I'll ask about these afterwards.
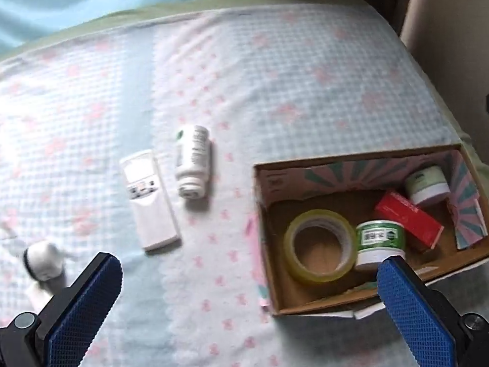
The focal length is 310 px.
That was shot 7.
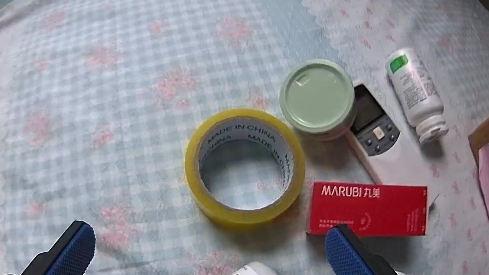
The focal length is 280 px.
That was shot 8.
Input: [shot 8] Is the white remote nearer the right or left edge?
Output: right
